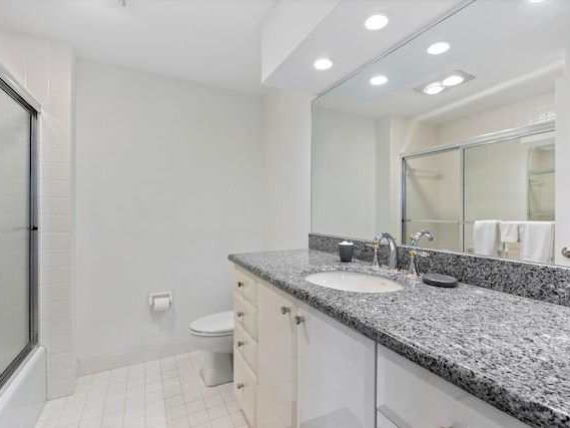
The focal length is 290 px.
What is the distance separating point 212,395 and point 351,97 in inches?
80.3

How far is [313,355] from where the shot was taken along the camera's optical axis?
0.93 meters

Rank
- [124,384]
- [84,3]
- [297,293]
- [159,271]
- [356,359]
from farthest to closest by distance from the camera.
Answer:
[159,271], [124,384], [84,3], [297,293], [356,359]

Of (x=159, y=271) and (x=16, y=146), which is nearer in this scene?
(x=16, y=146)

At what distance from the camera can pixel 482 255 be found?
104 centimetres

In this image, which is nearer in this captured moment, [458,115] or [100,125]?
[458,115]

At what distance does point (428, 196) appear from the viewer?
1.30 metres

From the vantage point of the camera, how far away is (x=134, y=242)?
232cm

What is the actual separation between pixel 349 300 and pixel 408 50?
3.73 ft

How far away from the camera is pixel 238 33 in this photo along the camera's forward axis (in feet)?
5.98

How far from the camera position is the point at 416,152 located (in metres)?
1.34

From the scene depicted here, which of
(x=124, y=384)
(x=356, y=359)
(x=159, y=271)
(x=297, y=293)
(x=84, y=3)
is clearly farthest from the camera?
(x=159, y=271)

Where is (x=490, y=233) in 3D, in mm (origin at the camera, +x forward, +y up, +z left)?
(1040, -68, -739)

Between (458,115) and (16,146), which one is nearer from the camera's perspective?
(458,115)

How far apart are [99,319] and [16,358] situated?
59 cm

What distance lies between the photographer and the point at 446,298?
873 millimetres

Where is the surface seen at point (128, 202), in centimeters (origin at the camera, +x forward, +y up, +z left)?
(229, 8, 119)

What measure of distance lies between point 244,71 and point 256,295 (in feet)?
5.83

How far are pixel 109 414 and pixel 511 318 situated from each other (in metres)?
2.07

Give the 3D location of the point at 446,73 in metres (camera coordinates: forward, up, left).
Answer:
(1.21, 0.58, -0.67)

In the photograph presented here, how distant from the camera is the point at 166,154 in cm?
242

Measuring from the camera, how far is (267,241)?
2763 millimetres

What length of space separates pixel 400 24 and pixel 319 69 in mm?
501
